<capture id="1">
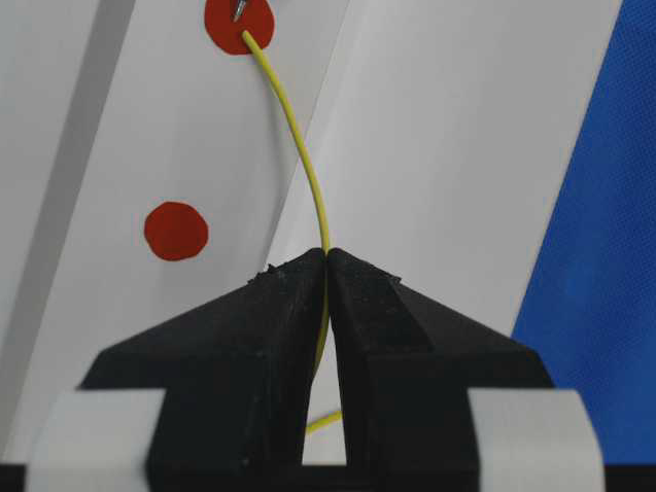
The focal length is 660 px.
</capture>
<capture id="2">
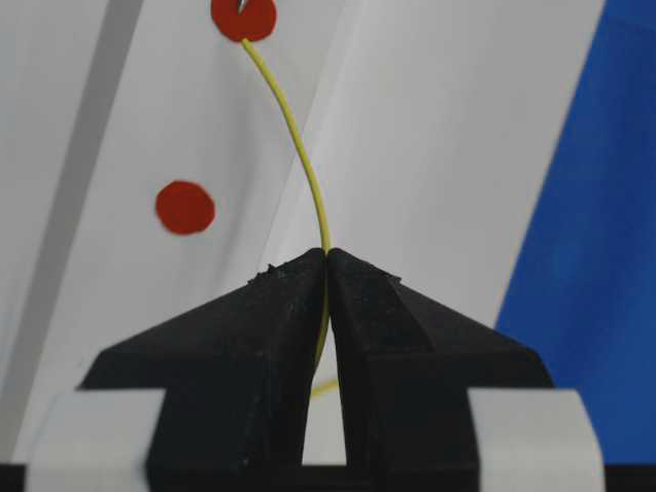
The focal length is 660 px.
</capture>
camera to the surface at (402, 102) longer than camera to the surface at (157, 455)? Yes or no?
Yes
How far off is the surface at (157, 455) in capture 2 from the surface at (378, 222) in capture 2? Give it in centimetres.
~16.2 cm
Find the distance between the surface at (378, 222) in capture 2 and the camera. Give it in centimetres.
~21.9 cm
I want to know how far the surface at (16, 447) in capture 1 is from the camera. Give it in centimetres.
~18.2 cm
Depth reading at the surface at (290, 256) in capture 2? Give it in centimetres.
~21.7 cm
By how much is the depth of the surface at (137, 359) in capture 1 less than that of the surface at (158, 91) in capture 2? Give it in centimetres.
10.7 cm
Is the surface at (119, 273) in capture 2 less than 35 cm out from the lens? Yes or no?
Yes
